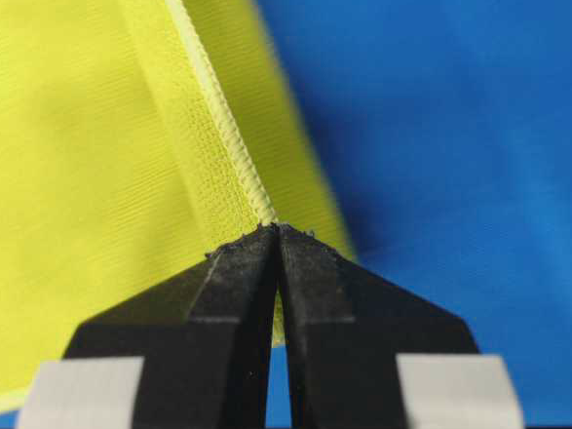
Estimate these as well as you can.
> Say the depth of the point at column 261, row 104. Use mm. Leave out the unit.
228
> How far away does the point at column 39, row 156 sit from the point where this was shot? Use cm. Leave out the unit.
21
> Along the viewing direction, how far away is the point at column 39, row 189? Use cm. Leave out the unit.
21
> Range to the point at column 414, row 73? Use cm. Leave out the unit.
24
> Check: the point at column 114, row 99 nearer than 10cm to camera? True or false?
false
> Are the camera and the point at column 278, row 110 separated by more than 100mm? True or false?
true
